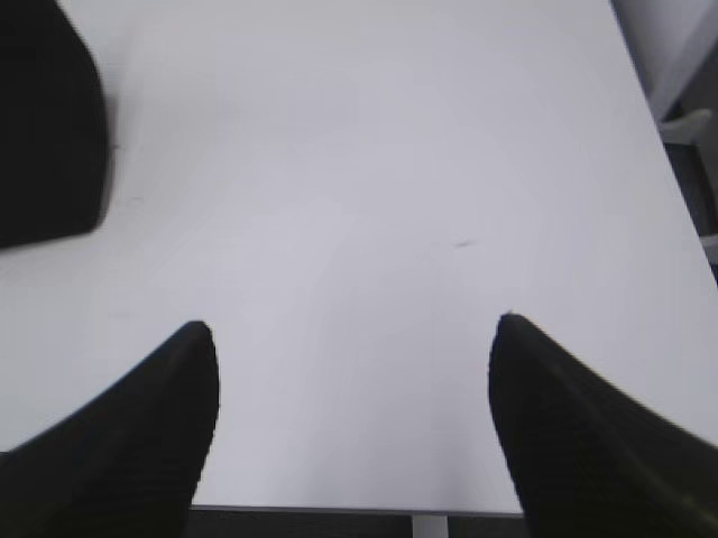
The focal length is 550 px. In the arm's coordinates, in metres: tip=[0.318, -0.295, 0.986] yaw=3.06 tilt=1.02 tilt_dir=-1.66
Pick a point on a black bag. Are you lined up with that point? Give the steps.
Black bag: at (45, 123)
Where the gripper would land if lowered straight down: (348, 519)
Error right in the picture ≈ -0.179 m
Error up in the picture ≈ 0.203 m
Picture right, in the arm's axes = (cos(yaw), sin(yaw)) = (cos(3.06), sin(3.06)) = (-0.997, 0.082)
Picture up, in the arm's axes = (-sin(yaw), cos(yaw)) = (-0.082, -0.997)
Move = error right * picture right + error up * picture up = -0.179 * (-0.997, 0.082) + 0.203 * (-0.082, -0.997) = (0.162, -0.217) m
New position = tip + move = (0.318, -0.295) + (0.162, -0.217) = (0.480, -0.512) m
Distance to move = sqrt(0.162^2 + (-0.217)^2) = 0.271 m
Lined up (within 0.02 m)? 0.271 >= 0.02, so no
